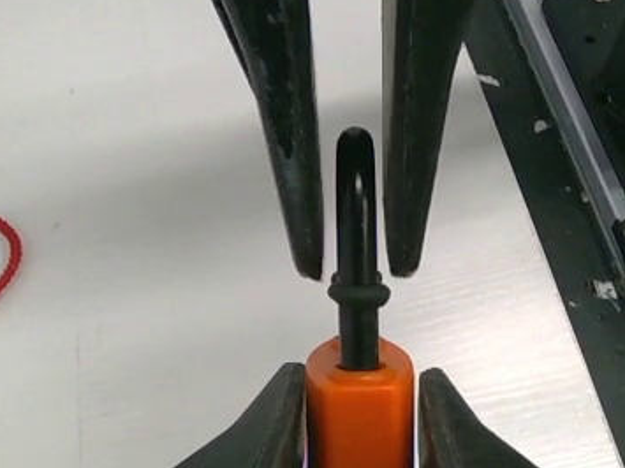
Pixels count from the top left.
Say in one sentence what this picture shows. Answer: An orange object with a black rod-like top is held between dark gripper jaws above a pale surface, with two more dark prongs on either side of the rod.
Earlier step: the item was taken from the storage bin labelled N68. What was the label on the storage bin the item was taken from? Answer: The storage bin was labelled N68.
More than 20 cm between the camera and the black shackle located at (354,215)? (Y/N) Answer: N
the depth at pixel (407,39) in cm? Tell me briefly. Answer: Approximately 10.0 cm.
In three-dimensional space, how far apart are pixel (599,29) and pixel (289,146) in cm? Tell me briefly. Answer: Approximately 36.9 cm.
Find the real distance, not the image one, between the black shackle located at (354,215) and pixel (520,308). [cm] Tell me briefly. Answer: Approximately 23.7 cm.
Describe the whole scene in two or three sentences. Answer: Dark jaws at the bottom of the view grip an orange block-shaped item that has a black rod with a collar around it. Two dark tapered prongs reach down from the top on either side of the rod. Behind them is a pale, smooth surface, with part of a red loop at the left and a scuffed dark edge at the right.
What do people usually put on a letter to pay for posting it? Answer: A postage stamp
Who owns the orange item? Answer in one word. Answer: Unknown
